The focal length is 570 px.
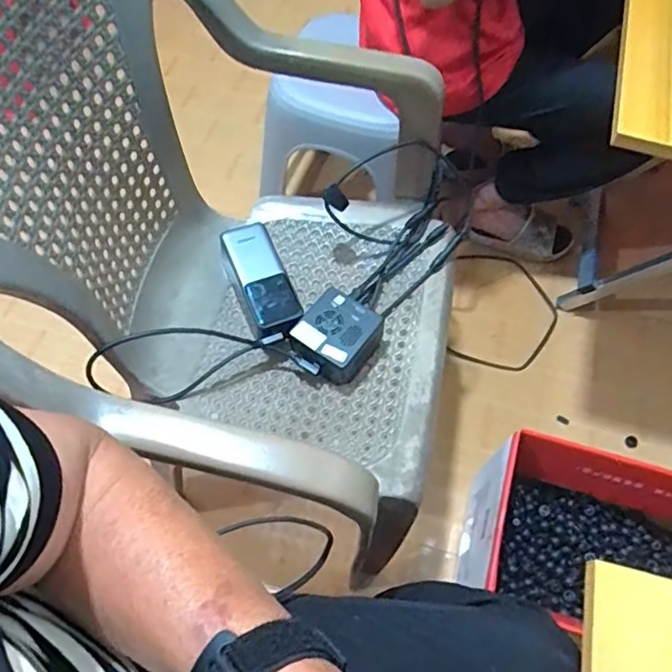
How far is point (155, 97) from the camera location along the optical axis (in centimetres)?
55.5

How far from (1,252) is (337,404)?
340 mm

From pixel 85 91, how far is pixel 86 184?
79 millimetres

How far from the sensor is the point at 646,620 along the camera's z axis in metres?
0.326

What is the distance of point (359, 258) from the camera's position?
27.83 inches

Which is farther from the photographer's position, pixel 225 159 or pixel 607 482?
pixel 225 159

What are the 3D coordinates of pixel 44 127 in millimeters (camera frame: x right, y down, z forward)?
(-238, -170, 468)

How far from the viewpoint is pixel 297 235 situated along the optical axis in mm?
711

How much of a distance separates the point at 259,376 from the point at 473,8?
0.519 meters

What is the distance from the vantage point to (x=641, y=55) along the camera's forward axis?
1.915ft

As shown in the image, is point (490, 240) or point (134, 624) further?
point (490, 240)

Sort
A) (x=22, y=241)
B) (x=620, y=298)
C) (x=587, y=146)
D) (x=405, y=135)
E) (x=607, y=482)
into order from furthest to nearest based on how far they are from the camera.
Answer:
(x=620, y=298)
(x=587, y=146)
(x=607, y=482)
(x=405, y=135)
(x=22, y=241)

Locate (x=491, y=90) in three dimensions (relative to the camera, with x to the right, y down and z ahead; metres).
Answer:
(0.203, -0.321, 0.748)

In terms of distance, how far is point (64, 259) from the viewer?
1.541 ft

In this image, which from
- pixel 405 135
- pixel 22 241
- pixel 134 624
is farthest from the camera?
pixel 405 135

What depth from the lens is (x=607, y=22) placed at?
77.3cm

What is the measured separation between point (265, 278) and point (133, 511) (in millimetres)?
380

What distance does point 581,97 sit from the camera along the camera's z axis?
0.821 metres

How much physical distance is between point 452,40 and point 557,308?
51.2 cm

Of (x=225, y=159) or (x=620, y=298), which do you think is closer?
(x=620, y=298)

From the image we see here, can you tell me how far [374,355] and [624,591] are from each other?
0.352m

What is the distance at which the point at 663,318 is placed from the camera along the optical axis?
102.2 cm

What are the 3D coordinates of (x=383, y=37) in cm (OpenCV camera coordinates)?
(6.5, -40.6, 78.0)
